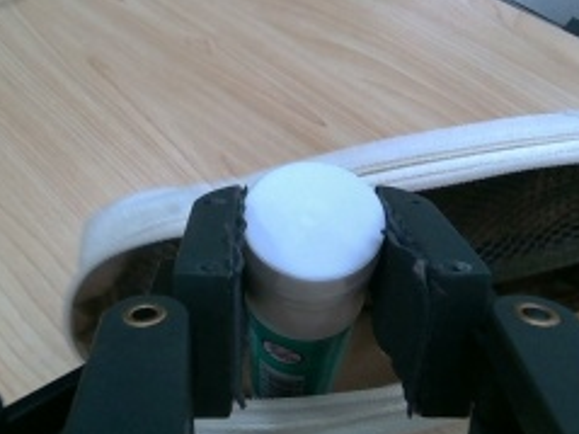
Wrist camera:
Q1. Using depth, how far is the white-capped bottle at (311, 226) from point (577, 6)? A rough figure will do.
A1. 175 cm

Q2. Depth check: is the white-capped bottle at (311, 226) in front of the open white pouch at (529, 156) from the camera's point of view? Yes or no?
A2. Yes

Q3. What's the distance from my viewpoint to point (207, 107)? A rough figure will do.
A3. 30 cm

